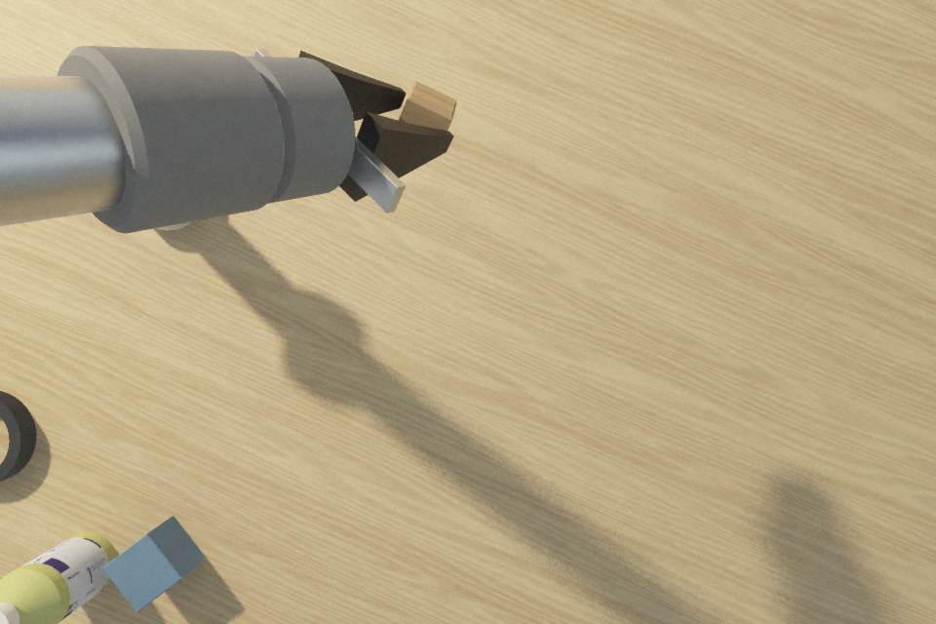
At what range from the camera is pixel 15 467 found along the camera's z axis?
0.653 m

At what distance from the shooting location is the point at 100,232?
0.671 metres

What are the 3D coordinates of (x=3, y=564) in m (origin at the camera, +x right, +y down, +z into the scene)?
(-0.500, 0.271, 0.672)

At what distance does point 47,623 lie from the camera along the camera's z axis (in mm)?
571

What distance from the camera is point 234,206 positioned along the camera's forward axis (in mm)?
247

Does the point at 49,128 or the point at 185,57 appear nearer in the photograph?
the point at 49,128

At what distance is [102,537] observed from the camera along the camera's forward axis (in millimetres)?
670

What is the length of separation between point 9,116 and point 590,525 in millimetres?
626

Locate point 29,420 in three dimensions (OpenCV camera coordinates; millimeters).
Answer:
(-467, 116, 666)

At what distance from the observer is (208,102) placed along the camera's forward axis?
0.721 feet

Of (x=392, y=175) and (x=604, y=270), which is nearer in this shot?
(x=392, y=175)

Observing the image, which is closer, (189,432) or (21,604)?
(21,604)

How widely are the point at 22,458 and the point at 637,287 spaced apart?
2.214ft

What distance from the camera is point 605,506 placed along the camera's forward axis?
26.46 inches

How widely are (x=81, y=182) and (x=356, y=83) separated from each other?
6.07 inches

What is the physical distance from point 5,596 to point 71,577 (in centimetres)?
5.3

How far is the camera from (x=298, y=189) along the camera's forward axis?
0.883 feet
